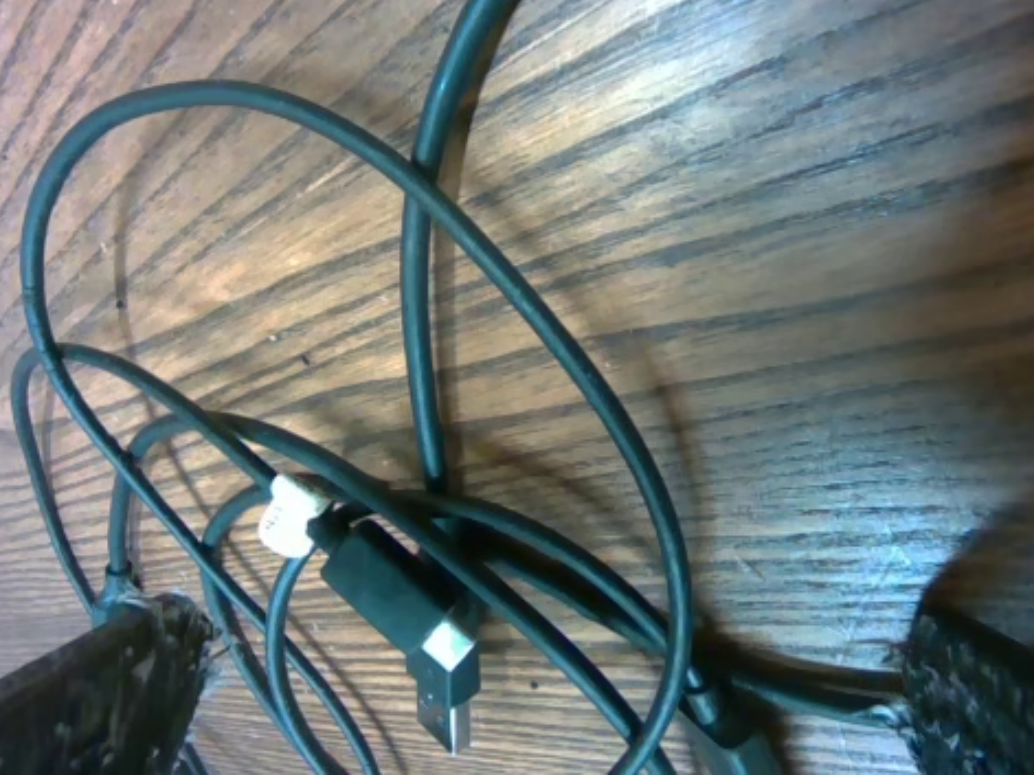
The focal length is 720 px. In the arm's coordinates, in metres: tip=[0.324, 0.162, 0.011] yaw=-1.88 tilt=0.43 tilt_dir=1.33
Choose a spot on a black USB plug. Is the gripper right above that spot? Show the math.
Black USB plug: at (394, 587)
Where the gripper would land: (624, 541)
Offset right in the picture: about -0.033 m
Offset up in the picture: about -0.008 m
Picture right, in the arm's axes = (cos(yaw), sin(yaw)) = (cos(-1.88), sin(-1.88)) = (-0.304, -0.953)
Picture up, in the arm's axes = (-sin(yaw), cos(yaw)) = (0.953, -0.304)
Move = offset right * picture right + offset up * picture up = -0.033 * (-0.304, -0.953) + (-0.008) * (0.953, -0.304) = (0.002, 0.034) m
Target = tip + move = (0.324, 0.162) + (0.002, 0.034) = (0.326, 0.196) m
Length of the move = sqrt(0.002^2 + 0.034^2) = 0.034 m
Lined up (within 0.02 m)? 0.034 >= 0.02, so no
